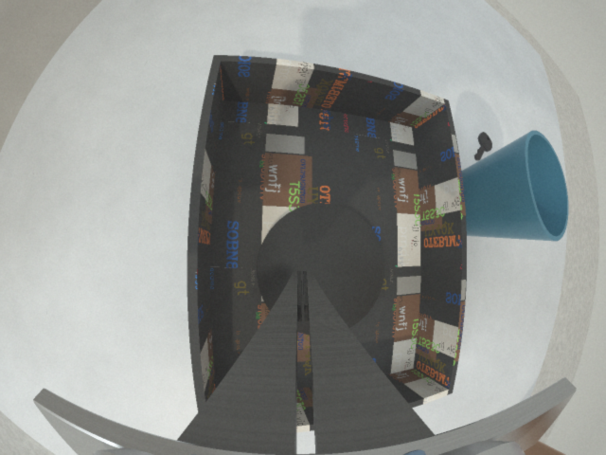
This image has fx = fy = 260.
Quick one: fingertip distance to the tray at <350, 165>?
9cm
How far ahead along the tool axis is the key from the TCP?
11cm
In the gripper frame, how far must I translate up or down so I'm aligned with point <485, 182>?
up 5cm
